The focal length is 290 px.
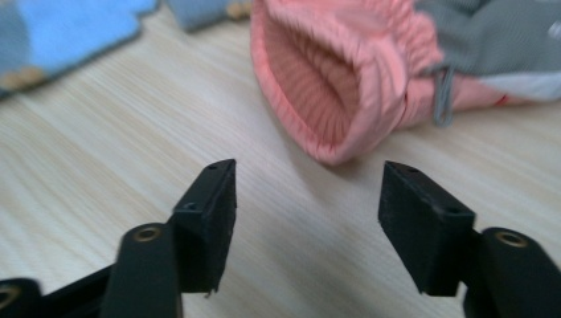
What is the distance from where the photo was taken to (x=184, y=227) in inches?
2.59

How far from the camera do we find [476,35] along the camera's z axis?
0.13 meters

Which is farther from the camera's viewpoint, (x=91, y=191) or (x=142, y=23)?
(x=142, y=23)

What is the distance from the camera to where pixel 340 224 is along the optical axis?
5.04 inches

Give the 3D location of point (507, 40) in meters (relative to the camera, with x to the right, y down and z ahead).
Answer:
(0.104, -0.054, 0.130)

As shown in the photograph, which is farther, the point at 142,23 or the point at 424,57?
the point at 142,23

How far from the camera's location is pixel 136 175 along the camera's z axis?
0.14 meters

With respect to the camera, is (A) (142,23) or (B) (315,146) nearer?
(B) (315,146)

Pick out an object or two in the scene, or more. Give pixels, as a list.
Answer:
- grey cord [445, 100]

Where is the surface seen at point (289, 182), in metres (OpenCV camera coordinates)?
(0.004, 0.011, 0.137)

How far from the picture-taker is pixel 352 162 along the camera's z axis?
142 mm

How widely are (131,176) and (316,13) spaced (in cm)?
11.0

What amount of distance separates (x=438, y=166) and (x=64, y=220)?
177mm

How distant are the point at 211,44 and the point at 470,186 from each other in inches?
6.40

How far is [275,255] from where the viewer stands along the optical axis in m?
0.12

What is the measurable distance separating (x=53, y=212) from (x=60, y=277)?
30 millimetres

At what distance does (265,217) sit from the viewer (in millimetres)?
129

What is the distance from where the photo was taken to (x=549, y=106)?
15.5 cm
